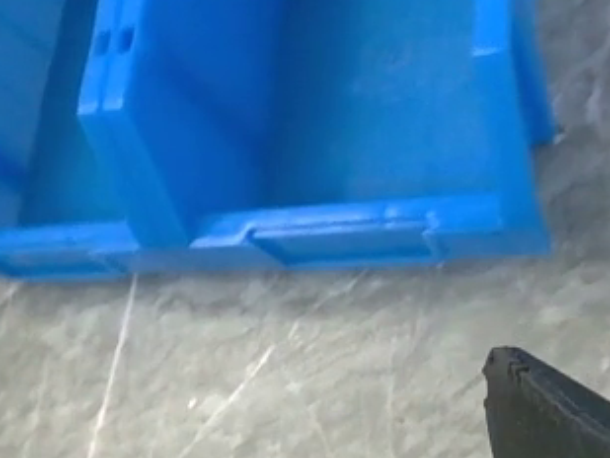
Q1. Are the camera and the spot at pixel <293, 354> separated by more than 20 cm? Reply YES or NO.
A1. YES

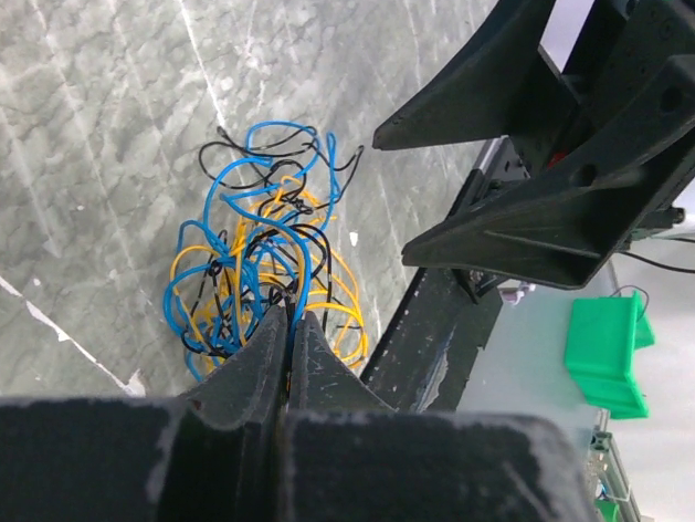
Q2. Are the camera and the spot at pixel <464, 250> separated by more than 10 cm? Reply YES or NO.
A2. YES

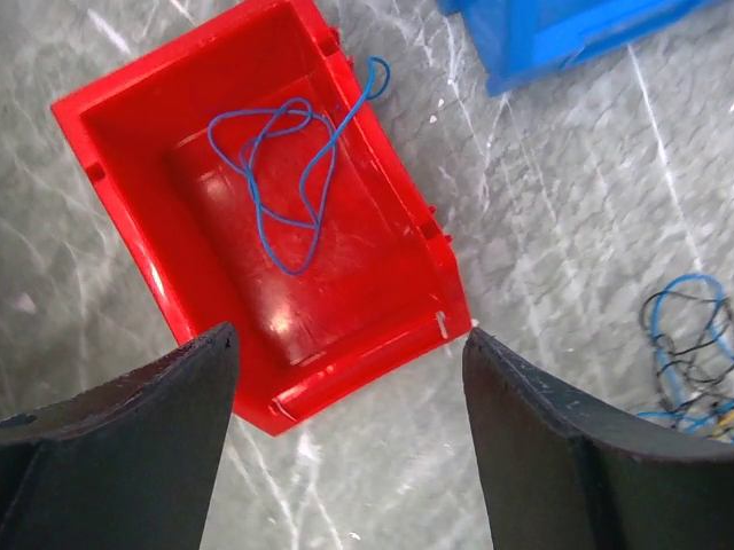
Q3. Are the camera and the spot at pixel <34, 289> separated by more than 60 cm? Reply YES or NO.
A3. NO

